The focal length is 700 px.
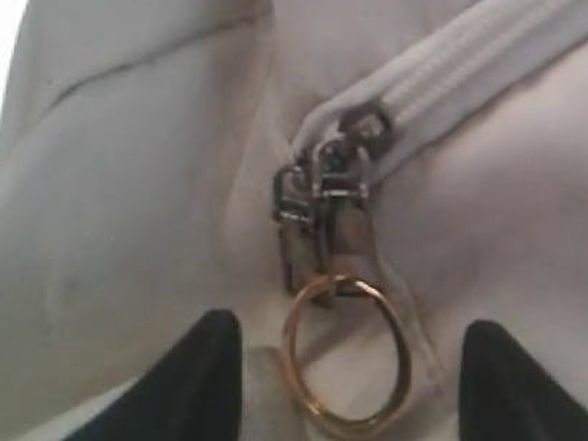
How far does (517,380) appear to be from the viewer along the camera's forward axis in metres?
0.095

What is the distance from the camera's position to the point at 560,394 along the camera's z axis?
91mm

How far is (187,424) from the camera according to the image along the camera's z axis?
0.087m

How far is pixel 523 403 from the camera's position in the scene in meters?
0.089
